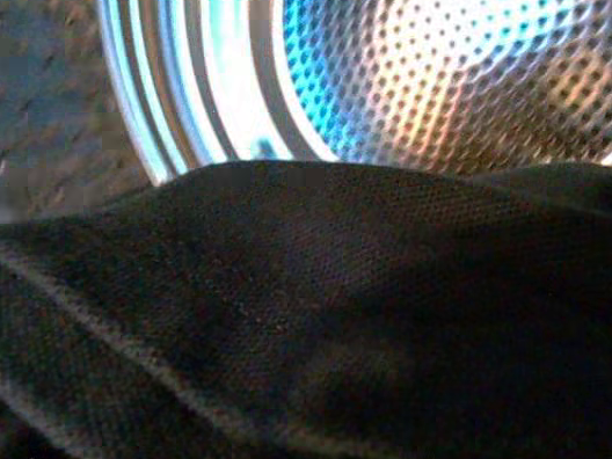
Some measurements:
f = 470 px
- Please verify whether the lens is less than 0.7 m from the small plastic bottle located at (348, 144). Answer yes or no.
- I can't answer that: there isn't a small plastic bottle in the photo.
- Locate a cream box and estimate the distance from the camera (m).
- I can't find the cream box in this picture.
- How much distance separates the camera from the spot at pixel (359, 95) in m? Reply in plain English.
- The camera depth at the spot at pixel (359, 95) is 0.452 m.
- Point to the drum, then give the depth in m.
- (475, 58), 0.399 m
